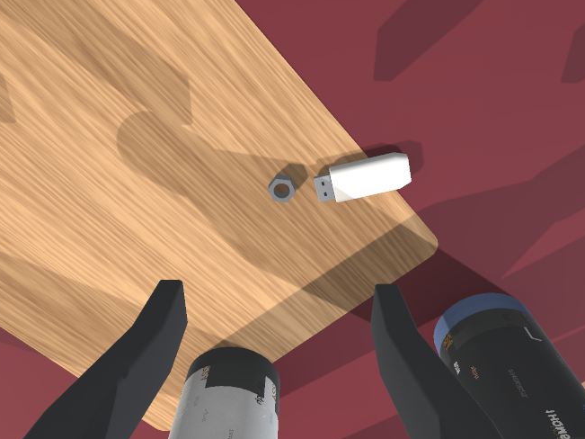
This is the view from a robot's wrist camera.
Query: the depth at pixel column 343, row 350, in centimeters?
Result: 29.6
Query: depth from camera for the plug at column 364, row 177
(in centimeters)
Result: 23.1
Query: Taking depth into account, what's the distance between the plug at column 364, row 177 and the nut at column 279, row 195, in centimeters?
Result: 4.6
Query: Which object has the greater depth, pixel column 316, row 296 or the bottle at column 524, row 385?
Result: pixel column 316, row 296
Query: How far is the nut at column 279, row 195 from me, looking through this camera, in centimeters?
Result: 24.1
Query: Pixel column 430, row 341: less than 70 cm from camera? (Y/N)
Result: Y
